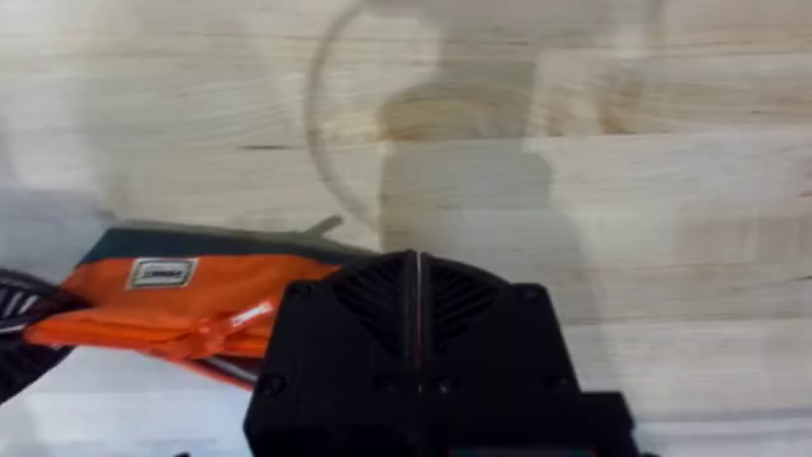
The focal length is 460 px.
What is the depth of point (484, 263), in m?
0.324
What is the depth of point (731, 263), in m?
0.323
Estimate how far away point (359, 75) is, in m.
0.287
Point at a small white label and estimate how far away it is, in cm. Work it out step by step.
Position in the image: (159, 273)
Opposite edges: (132, 272), (193, 272)
Span in pixels = 193 − 132 = 61 px
True span ≈ 3.6 cm
Depth = focal length × true span ÷ span in pixels = 460 × 3.6 ÷ 61 = 27.1 cm
